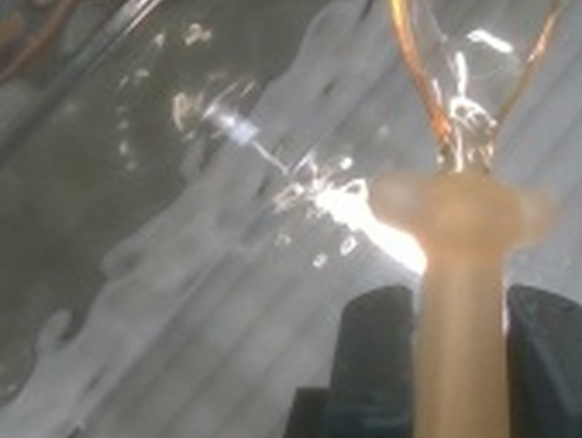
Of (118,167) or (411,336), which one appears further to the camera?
(118,167)

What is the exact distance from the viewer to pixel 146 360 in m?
0.184

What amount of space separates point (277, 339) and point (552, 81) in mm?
94

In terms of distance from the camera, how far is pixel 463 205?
8.4 cm

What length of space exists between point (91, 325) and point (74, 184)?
4.7cm

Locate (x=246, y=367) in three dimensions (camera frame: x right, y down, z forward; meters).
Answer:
(-0.010, 0.035, 0.178)

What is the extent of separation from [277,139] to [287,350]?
5.3cm

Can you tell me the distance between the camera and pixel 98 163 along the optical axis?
15.4 cm

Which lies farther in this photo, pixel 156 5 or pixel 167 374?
pixel 167 374

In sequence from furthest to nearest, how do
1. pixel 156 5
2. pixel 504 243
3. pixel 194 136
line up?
1. pixel 194 136
2. pixel 156 5
3. pixel 504 243

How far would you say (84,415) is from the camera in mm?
183

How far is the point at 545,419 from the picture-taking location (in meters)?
0.073

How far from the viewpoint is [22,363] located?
17.0cm

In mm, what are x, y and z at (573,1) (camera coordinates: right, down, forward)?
(73, -56, 192)

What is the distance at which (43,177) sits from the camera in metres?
0.144

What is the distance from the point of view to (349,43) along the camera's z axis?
0.197 meters

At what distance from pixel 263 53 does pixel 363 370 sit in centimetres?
11.2

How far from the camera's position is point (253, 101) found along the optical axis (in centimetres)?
18.5

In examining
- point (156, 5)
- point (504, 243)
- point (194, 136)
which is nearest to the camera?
point (504, 243)

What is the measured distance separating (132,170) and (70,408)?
6.3cm

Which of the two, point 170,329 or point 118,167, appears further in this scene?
point 170,329

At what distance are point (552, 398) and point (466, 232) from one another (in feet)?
0.069

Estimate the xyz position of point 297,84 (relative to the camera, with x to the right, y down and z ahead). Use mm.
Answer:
(2, -33, 192)
